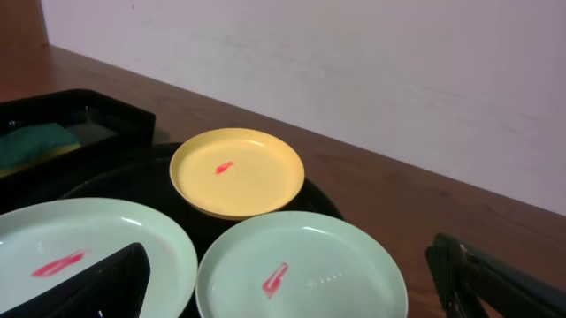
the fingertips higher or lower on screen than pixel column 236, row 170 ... Lower.
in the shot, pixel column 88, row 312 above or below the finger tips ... Below.
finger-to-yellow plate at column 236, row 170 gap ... 0.329 m.
